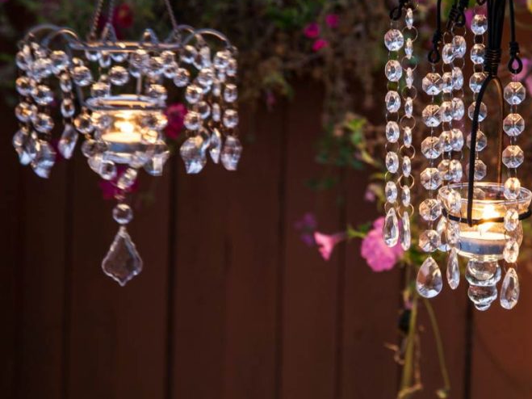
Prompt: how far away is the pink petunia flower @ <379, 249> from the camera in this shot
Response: 4.3ft

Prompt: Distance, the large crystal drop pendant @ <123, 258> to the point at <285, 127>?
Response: 1.5ft

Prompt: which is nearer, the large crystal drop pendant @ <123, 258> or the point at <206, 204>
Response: the large crystal drop pendant @ <123, 258>

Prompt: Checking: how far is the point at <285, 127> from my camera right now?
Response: 5.2ft

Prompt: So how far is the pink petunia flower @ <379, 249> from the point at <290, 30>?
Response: 1.0ft

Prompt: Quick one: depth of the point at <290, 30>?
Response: 4.8ft

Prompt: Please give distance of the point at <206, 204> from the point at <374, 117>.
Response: 0.8ft

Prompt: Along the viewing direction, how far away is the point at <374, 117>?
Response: 5.0ft

